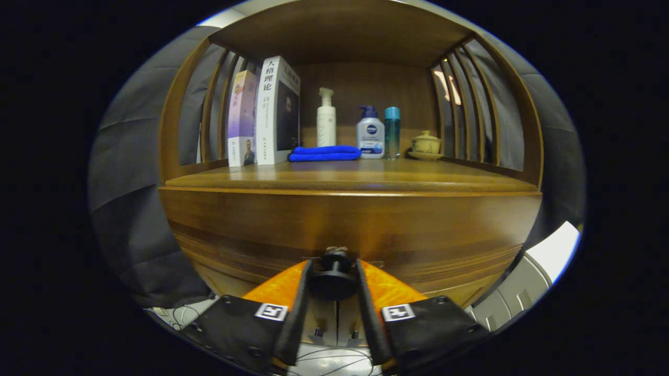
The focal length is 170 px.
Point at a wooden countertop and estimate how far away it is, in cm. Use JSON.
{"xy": [344, 177], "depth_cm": 15.3}
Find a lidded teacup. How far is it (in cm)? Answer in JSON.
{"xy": [426, 143], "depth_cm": 34.4}
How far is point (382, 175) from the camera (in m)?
0.165
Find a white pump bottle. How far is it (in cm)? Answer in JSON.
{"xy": [326, 120], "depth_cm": 34.5}
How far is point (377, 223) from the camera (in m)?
0.133
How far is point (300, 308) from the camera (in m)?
0.070
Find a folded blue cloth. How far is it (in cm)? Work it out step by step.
Position in the image: (324, 151)
Edge pixels: (289, 154), (361, 152)
Size in the image = √((361 - 289)² + (154 - 152)²) = 72 px
Physical size ≈ 13.7 cm
Depth = focal length × physical size / size in the image = 170 × 13.7 / 72 = 32.3 cm
